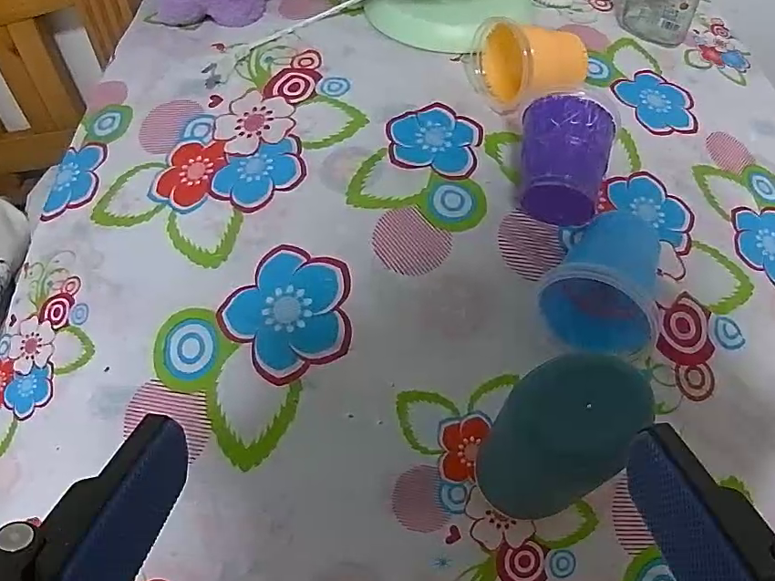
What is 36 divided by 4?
36 divided by 4 is 9.
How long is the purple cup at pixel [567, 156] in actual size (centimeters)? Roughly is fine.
9
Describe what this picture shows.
Several colourful cups lie on a table with a floral covering, with the dark tips of a gripper at the bottom corners.
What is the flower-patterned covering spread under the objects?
It is a tablecloth.
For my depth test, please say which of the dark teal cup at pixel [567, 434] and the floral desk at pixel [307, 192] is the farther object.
floral desk
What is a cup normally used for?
A cup is normally used for holding drinks.
